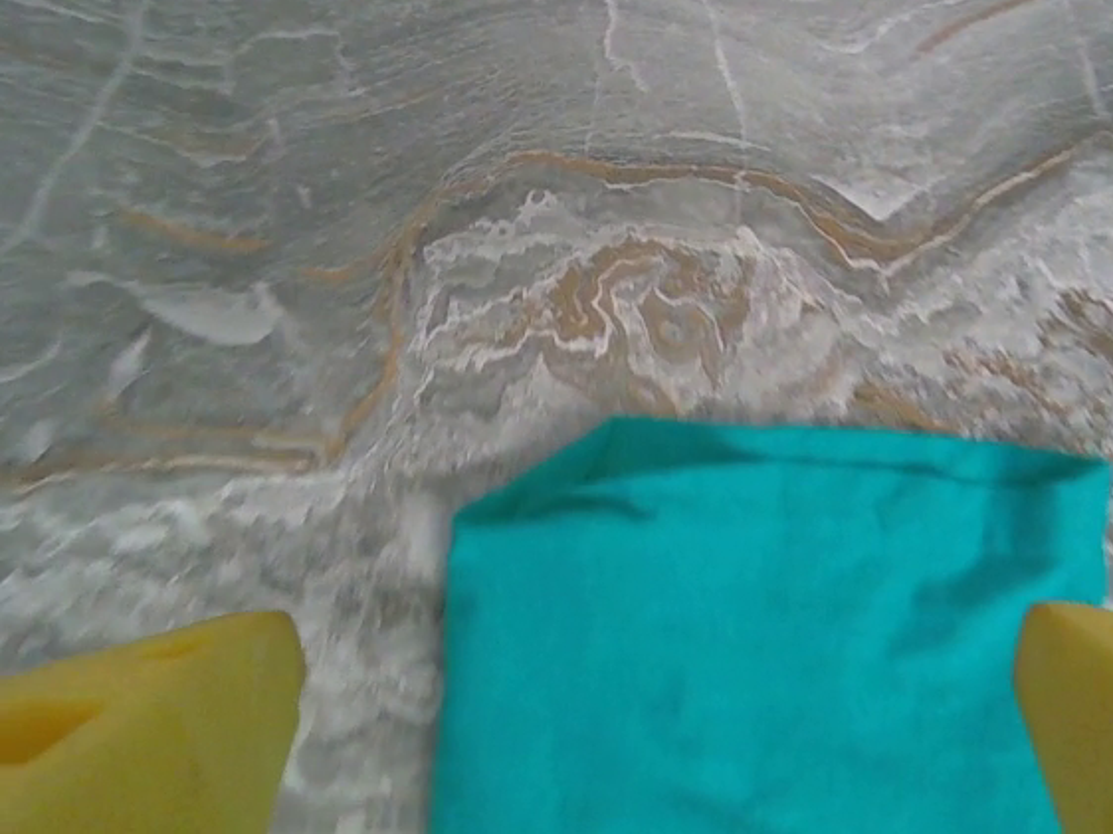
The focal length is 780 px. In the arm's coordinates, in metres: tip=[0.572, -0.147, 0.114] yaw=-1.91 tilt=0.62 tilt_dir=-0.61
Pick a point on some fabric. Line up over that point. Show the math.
Fabric: pixel (719, 630)
Spot straight below the gripper: (586, 570)
Gap right in the picture: about 0.032 m
Gap up in the picture: about -0.014 m
Picture right, in the arm's axes = (cos(yaw), sin(yaw)) = (cos(-1.91), sin(-1.91)) = (-0.333, -0.943)
Picture up, in the arm's axes = (-sin(yaw), cos(yaw)) = (0.943, -0.333)
Move = gap right * picture right + gap up * picture up = 0.032 * (-0.333, -0.943) + (-0.014) * (0.943, -0.333) = (-0.024, -0.026) m
Goal = tip + move = (0.572, -0.147) + (-0.024, -0.026) = (0.548, -0.173) m
Distance to move = sqrt((-0.024)^2 + (-0.026)^2) = 0.035 m
Lined up before the move (within 0.02 m)? 0.035 >= 0.02, so no
